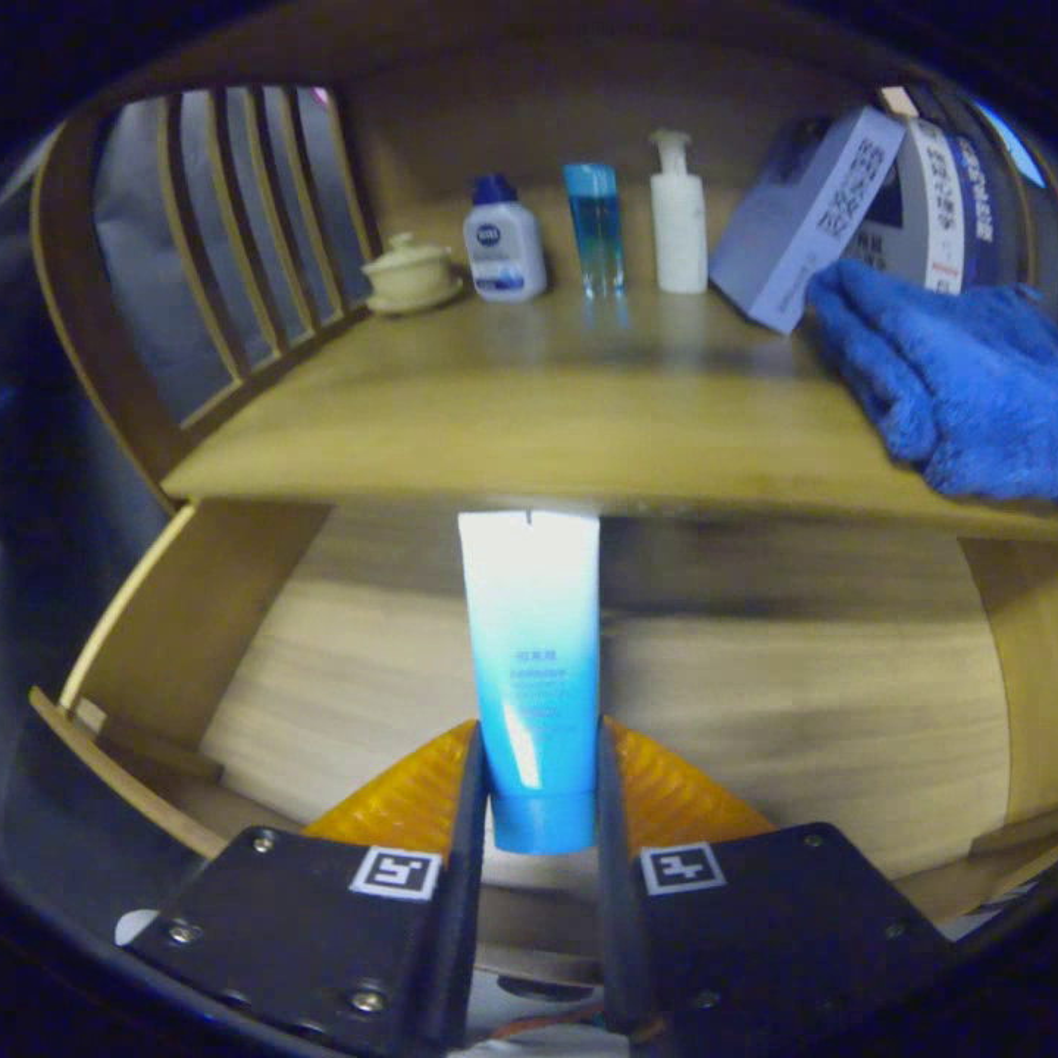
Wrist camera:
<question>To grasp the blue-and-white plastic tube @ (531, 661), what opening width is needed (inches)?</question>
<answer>Approx. 1.3 inches.</answer>
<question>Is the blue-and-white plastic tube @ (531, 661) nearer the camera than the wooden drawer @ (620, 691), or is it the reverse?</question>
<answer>The blue-and-white plastic tube.</answer>
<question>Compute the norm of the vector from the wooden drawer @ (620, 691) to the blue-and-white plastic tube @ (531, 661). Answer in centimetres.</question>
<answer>Approx. 12.0 centimetres.</answer>
